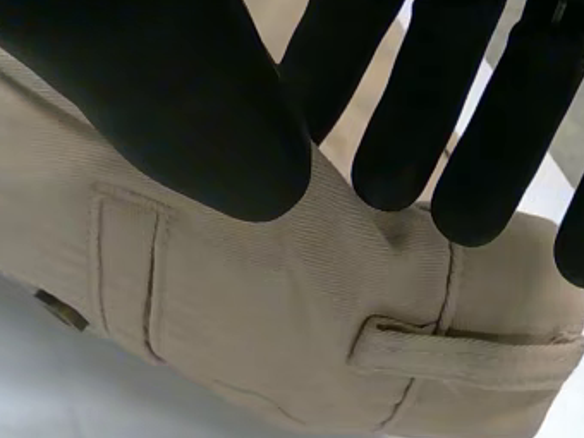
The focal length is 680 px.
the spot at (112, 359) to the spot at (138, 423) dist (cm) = 2.6
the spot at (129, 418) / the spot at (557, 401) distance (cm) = 27.1
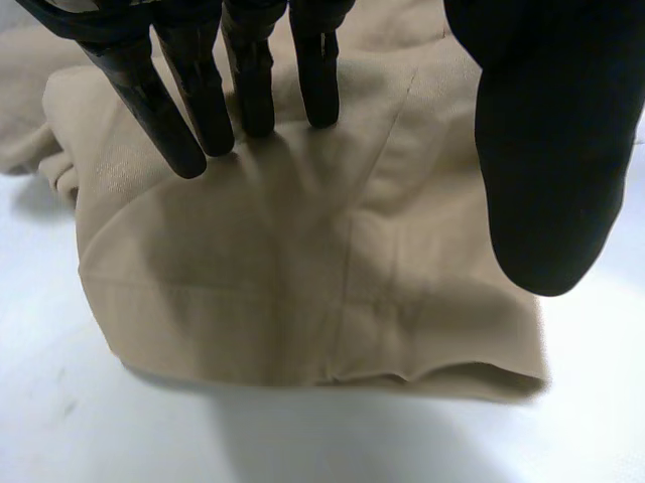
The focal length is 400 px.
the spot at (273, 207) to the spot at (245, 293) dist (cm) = 4.2
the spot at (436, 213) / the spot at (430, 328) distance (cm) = 4.7
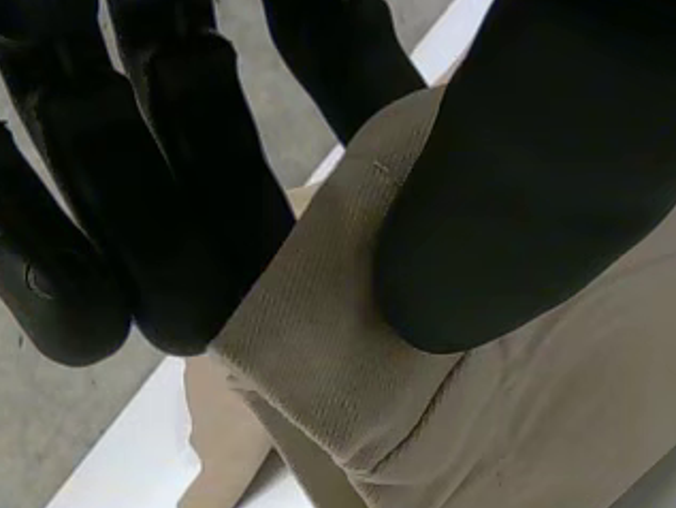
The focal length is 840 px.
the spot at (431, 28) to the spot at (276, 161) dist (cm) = 18.6
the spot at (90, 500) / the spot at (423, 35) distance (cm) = 48.7
